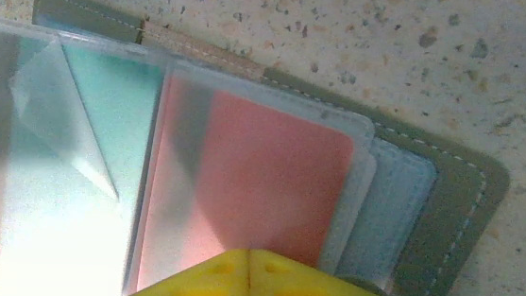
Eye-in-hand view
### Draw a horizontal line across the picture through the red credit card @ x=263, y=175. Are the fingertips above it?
no

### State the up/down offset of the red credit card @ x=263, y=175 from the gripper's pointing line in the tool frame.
0.9 inches up

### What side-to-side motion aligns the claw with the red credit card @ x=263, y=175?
0.1 inches right

